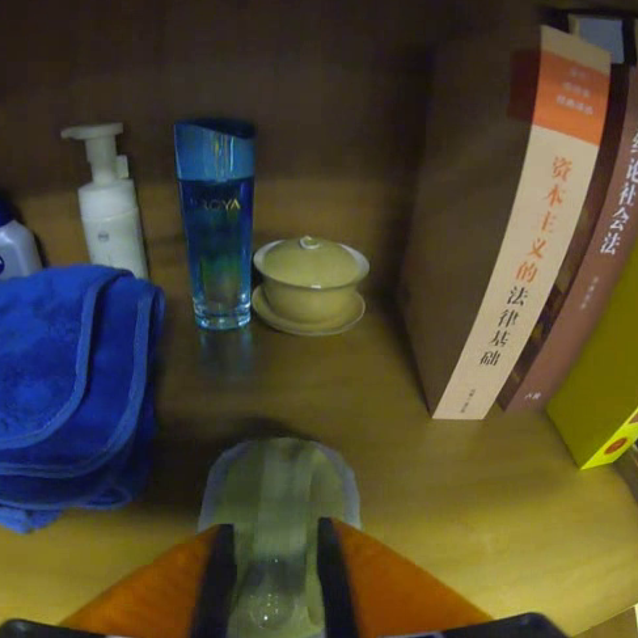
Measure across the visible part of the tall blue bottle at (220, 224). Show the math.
True span ≈ 4.6 cm
Endpoints: (185, 224), (252, 224)
Span in pixels = 252 - 185 = 67 px
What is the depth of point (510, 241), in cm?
17.4
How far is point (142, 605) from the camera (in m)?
0.086
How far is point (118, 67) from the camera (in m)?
0.226
